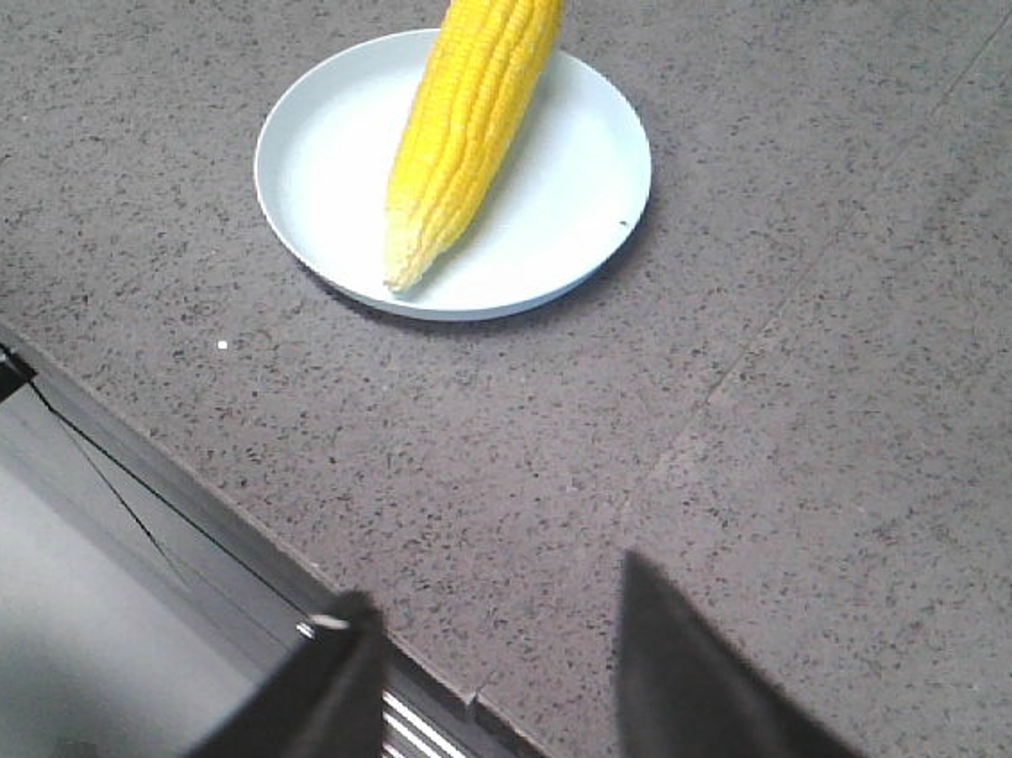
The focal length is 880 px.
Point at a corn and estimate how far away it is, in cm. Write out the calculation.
Position in the image: (492, 43)
Edges: (408, 119), (503, 156)
Size in the image = √((503 − 408)² + (156 − 119)²) = 102 px
True size ≈ 4.5 cm
Distance = focal length × true size ÷ size in the image = 880 × 4.5 ÷ 102 = 38.8 cm
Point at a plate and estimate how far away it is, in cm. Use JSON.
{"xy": [569, 192], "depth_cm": 42.3}
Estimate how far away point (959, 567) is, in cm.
33.2
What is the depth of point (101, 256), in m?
0.40
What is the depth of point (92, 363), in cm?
36.9
